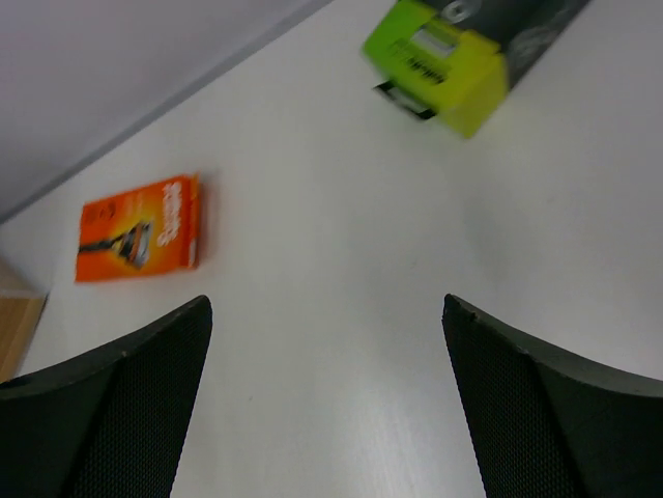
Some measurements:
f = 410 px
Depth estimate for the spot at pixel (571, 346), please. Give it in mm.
261

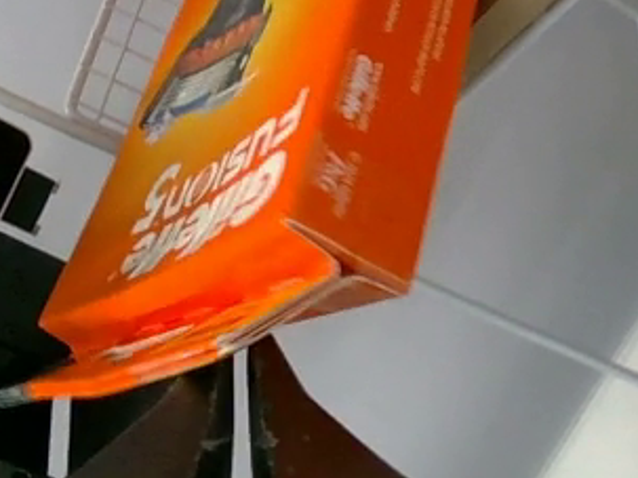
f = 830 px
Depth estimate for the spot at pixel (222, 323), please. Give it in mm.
132

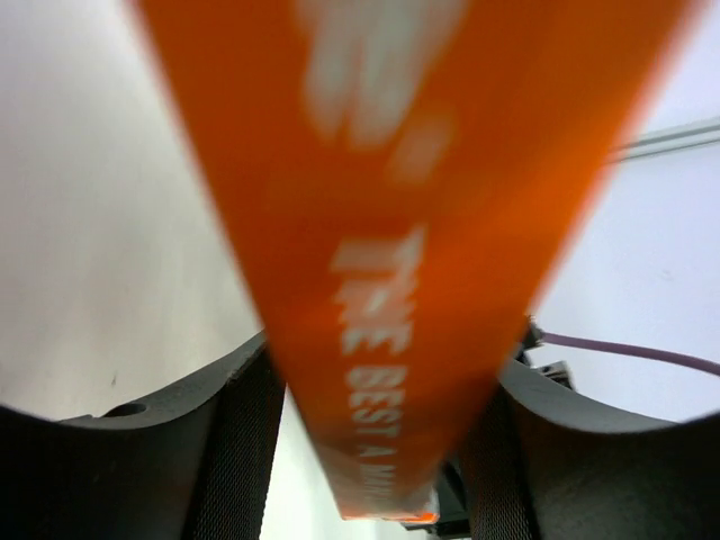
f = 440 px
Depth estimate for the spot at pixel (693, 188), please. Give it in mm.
652

